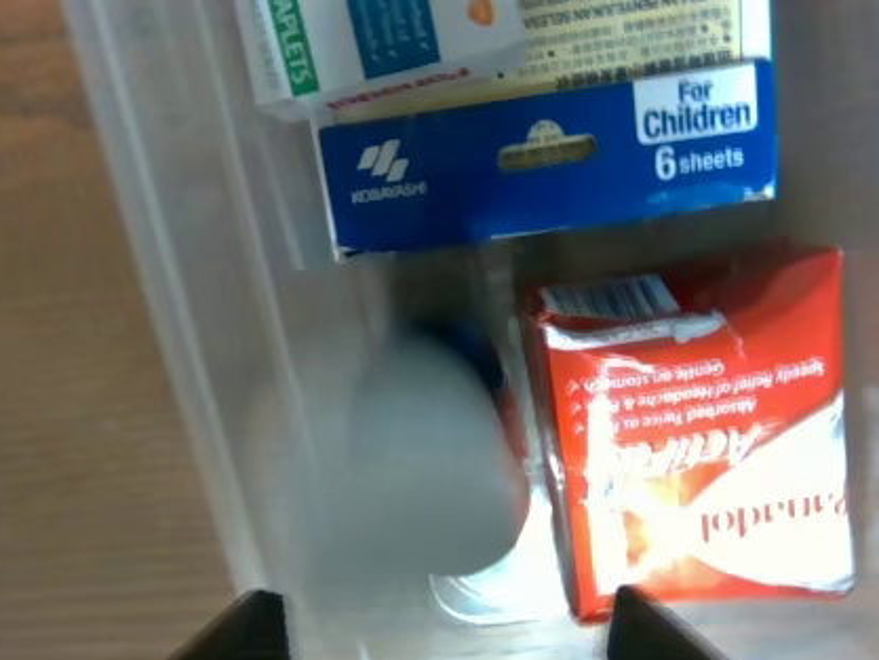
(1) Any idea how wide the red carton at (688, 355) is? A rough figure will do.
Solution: ~7 cm
